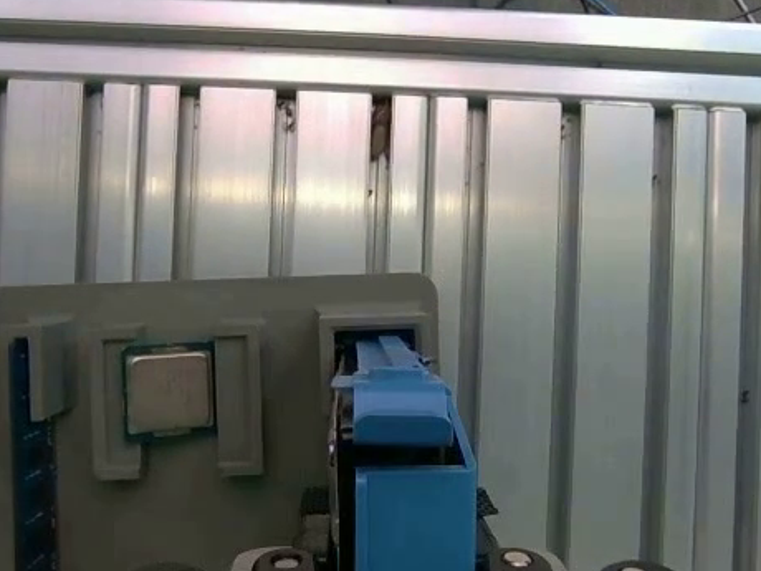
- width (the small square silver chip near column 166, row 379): 3.1 cm
